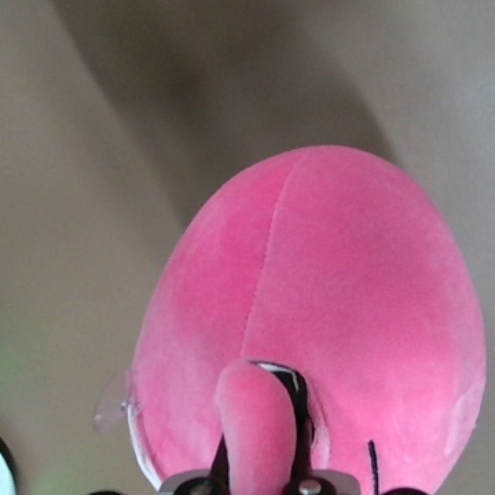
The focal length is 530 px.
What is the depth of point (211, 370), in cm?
16.6
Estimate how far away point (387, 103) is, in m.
0.378
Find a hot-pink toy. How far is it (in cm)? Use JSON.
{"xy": [319, 267], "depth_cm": 18.3}
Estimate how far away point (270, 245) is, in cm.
18.5
